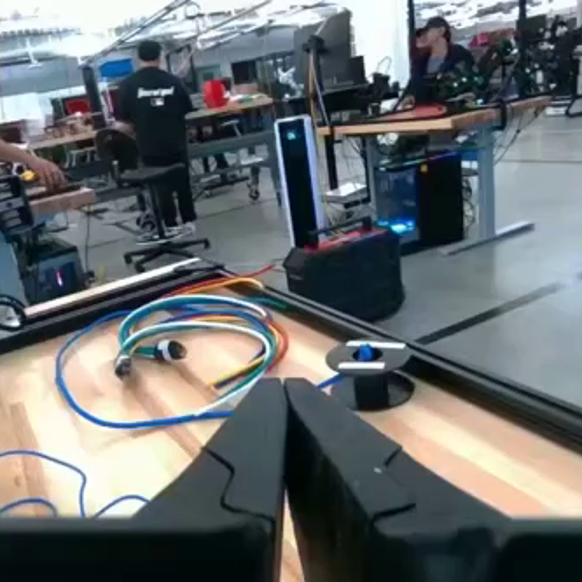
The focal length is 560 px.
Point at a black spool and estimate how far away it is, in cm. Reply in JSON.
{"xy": [371, 387], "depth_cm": 44.6}
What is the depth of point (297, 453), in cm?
9.1
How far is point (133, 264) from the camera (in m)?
3.827
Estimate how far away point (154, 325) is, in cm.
66.1
